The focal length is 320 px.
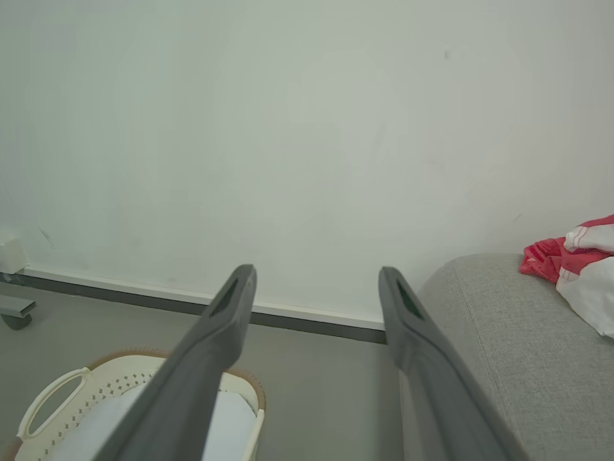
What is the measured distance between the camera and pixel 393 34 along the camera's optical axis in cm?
47.3

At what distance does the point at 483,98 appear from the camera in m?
0.479

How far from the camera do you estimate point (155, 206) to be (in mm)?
691

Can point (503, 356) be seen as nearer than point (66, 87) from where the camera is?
Yes

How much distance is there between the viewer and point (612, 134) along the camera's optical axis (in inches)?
17.93

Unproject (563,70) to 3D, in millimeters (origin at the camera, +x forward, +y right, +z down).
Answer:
(441, 374, -235)

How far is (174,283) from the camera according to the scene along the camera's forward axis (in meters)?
0.776

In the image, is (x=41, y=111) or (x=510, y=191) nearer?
(x=510, y=191)

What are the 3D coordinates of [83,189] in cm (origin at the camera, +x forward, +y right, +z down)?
(71.0, -49.6, -9.0)

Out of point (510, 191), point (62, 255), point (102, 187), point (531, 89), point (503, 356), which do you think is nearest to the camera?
point (503, 356)

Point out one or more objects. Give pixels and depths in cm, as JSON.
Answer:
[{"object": "sofa", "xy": [552, 396], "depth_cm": 22.6}]

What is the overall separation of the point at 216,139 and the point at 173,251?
0.292 meters

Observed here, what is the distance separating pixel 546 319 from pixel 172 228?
68.6 cm

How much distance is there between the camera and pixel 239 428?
44.6cm

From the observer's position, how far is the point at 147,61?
0.565 metres

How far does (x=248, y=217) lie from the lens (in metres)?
0.654

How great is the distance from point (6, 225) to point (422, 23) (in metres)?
1.049

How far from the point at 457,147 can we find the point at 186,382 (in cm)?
55.5
